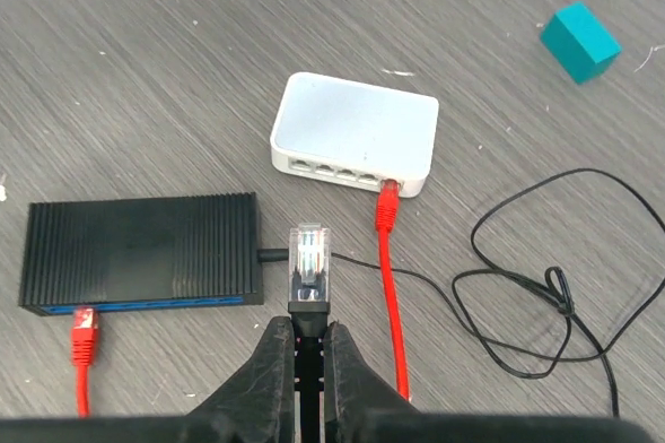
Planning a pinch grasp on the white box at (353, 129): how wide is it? 7.1 centimeters.
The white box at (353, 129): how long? 10.3 centimeters.
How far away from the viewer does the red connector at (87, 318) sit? 28.7 centimeters.
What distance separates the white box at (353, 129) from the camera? 31.6 centimeters.
